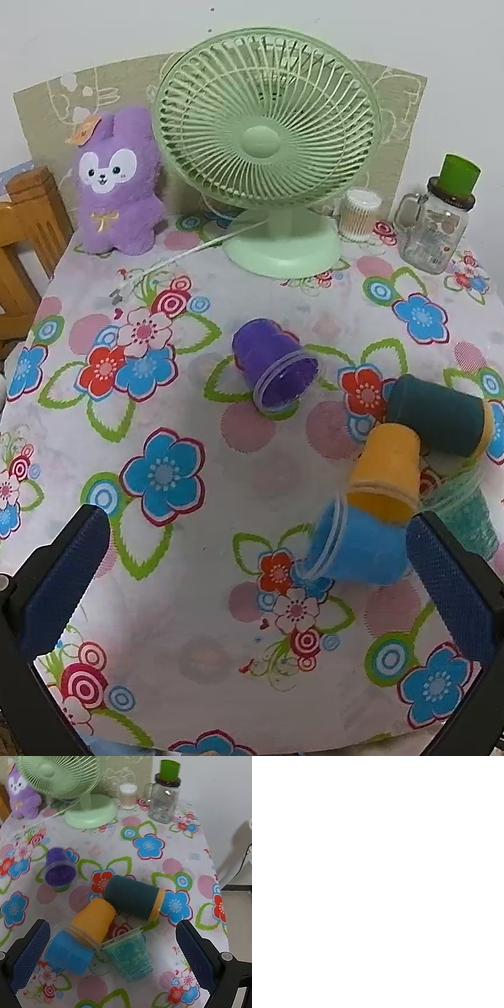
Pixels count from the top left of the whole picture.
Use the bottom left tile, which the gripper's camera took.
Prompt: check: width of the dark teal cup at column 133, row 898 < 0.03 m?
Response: no

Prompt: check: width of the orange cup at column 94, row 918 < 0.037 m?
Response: no

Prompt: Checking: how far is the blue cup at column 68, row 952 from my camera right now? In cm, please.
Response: 23.9 cm

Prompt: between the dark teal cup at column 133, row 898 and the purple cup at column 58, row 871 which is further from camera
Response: the purple cup

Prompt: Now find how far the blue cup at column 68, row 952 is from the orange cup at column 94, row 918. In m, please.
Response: 0.072 m

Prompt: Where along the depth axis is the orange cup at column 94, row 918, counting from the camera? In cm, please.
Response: 27.1 cm

